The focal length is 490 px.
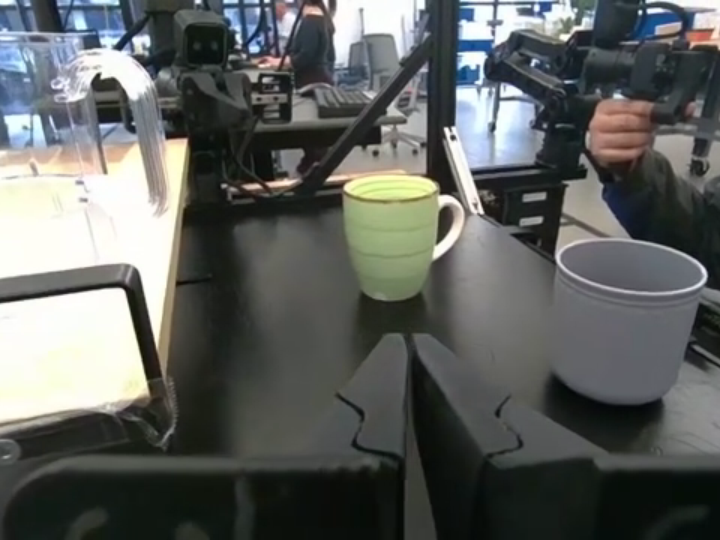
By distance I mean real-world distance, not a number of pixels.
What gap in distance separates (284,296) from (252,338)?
0.07 meters

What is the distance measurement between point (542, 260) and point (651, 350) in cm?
26.1

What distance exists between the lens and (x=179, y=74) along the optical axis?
50.2 centimetres

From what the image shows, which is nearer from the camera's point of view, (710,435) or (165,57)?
(710,435)

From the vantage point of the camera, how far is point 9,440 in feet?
0.38

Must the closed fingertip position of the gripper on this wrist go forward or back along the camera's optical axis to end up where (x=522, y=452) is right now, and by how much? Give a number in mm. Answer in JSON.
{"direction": "back", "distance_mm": 52}

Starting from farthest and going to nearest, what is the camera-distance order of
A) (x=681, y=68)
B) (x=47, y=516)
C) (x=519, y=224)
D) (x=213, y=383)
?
(x=519, y=224), (x=681, y=68), (x=213, y=383), (x=47, y=516)

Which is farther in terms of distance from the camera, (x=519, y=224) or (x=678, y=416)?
(x=519, y=224)

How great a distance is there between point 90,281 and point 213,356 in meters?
0.30

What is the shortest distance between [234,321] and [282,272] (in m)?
0.11

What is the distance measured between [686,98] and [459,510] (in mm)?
767

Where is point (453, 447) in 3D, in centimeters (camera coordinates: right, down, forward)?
(1.4, 2.6, 7.1)

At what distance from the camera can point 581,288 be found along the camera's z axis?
0.29 m

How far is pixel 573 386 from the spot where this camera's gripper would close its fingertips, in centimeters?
25.8

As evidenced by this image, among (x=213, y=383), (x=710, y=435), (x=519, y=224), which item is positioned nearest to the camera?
(x=710, y=435)

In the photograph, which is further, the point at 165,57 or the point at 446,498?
the point at 165,57

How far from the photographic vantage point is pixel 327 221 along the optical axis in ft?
2.21

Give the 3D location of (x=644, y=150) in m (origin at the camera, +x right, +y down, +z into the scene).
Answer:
(0.433, -0.182, 0.733)

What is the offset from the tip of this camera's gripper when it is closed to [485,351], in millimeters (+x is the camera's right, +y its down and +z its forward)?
(89, 45, 276)

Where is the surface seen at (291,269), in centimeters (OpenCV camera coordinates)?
(-7.5, -0.1, 53.9)

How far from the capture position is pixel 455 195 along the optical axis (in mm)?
761

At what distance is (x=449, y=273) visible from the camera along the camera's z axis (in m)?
0.52

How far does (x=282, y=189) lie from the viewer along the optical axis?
79.2 cm

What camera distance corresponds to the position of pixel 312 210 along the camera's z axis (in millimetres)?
717

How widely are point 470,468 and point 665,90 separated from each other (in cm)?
76.3

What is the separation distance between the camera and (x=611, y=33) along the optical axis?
0.73 meters

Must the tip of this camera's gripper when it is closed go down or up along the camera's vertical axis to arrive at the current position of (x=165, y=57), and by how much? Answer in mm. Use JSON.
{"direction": "up", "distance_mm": 253}
